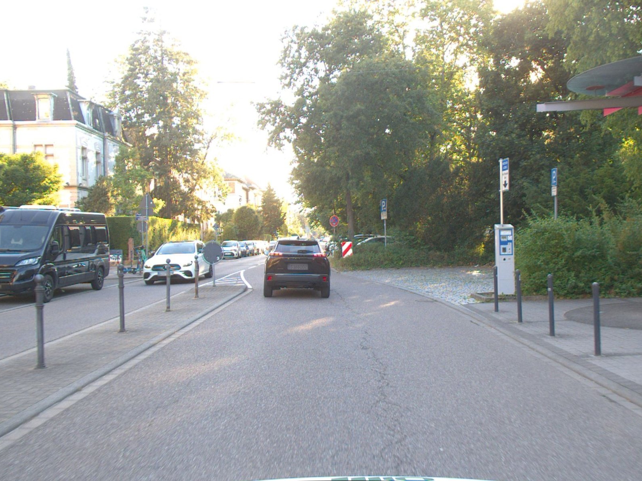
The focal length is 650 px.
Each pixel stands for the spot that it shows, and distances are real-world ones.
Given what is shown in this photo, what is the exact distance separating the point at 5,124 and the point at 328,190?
30.5 meters

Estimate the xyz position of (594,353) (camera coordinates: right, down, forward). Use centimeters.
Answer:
(359, 142, 836)

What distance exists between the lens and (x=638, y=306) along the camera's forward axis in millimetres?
13039

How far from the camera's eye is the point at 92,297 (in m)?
18.9

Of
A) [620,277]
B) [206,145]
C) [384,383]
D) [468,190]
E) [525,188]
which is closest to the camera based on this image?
[384,383]

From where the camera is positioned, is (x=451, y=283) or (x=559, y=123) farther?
(x=559, y=123)

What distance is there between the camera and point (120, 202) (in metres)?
55.4

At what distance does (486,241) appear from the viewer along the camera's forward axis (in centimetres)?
3445

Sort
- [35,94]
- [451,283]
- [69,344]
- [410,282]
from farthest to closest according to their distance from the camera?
1. [35,94]
2. [410,282]
3. [451,283]
4. [69,344]

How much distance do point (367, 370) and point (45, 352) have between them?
454 centimetres

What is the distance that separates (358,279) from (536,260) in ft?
35.3

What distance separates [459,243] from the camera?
105 feet

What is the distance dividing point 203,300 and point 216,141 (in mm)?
57652

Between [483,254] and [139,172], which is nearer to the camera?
[483,254]

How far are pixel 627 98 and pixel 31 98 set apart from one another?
50068 millimetres

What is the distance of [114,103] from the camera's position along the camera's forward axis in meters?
71.0

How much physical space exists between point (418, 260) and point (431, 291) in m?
12.8

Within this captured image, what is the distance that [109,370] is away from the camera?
749 centimetres

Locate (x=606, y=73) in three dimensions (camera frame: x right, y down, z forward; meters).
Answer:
(5.70, -3.18, 12.66)

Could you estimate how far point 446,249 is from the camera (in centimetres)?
3293

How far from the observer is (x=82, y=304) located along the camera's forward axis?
1664 cm

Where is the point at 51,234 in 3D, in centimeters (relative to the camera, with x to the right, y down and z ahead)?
(-748, -16, 1838)

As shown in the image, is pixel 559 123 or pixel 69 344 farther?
pixel 559 123
